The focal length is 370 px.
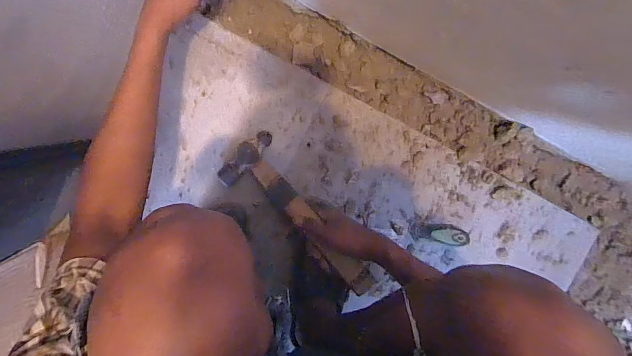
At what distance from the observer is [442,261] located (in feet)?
2.41

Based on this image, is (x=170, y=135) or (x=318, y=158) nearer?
(x=170, y=135)

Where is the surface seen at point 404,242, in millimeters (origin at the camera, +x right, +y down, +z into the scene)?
(157, 116, 703)

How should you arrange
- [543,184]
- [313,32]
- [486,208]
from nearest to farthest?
1. [313,32]
2. [486,208]
3. [543,184]

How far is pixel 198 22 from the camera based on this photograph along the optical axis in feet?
1.94

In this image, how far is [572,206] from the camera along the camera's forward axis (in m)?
0.85

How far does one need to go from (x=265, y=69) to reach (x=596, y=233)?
0.75 metres

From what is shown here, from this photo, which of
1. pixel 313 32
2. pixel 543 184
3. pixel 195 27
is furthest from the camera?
pixel 543 184

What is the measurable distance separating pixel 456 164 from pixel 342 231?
0.918 feet

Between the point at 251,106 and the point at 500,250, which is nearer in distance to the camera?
the point at 251,106

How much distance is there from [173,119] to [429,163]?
469 millimetres

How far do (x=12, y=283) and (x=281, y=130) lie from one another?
0.43 metres

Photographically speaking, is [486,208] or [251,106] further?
[486,208]

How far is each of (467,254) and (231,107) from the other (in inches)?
20.40

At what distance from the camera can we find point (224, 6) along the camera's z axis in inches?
25.20

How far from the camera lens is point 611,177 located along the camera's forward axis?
2.578 ft

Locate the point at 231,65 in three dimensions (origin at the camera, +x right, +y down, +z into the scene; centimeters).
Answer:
(-14.7, -19.5, 60.8)

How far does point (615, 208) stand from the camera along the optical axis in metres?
0.84

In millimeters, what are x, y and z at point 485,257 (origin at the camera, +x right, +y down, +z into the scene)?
(316, 146, 749)

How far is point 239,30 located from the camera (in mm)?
651

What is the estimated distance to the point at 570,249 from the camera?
795mm

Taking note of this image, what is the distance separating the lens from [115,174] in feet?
1.30

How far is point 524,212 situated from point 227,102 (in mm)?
600
